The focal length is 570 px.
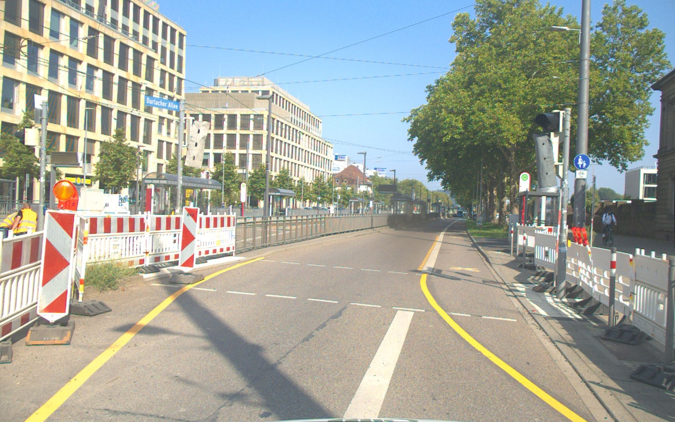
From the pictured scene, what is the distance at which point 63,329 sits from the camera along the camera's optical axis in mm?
6105

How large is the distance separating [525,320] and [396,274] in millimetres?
5972

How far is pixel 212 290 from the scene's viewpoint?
34.0 feet

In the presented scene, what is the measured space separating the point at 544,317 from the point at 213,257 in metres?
7.79

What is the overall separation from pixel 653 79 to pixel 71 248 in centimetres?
4233

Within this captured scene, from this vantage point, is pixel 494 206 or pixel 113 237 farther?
pixel 494 206

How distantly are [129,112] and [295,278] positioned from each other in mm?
60146

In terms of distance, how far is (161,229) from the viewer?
11.1m

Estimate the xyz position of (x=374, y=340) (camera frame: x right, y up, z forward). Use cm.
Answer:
(39, -156, 698)

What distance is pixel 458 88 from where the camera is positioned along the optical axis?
129 ft

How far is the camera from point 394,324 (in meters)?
8.10

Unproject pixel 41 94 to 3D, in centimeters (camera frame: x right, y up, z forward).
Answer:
(-2832, 1013, 5335)

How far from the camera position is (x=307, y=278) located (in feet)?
42.1

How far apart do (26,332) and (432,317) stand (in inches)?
216

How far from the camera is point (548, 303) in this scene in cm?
1087

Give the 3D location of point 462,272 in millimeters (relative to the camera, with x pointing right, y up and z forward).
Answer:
(3452, -1785, 16336)

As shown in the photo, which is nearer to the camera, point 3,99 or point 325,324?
point 325,324

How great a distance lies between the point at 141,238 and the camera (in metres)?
10.6

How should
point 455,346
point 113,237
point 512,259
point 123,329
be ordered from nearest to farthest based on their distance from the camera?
1. point 123,329
2. point 455,346
3. point 113,237
4. point 512,259

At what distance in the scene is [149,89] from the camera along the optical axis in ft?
231

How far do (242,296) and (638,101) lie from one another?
40774 mm

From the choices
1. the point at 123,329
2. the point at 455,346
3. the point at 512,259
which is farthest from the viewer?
the point at 512,259

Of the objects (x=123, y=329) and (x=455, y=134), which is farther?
(x=455, y=134)
